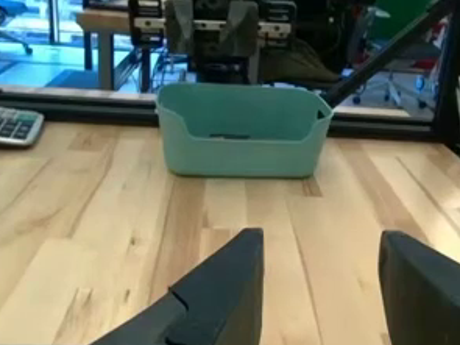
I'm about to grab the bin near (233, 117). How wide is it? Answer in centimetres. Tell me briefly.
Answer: Around 18.8 centimeters, I'd say.
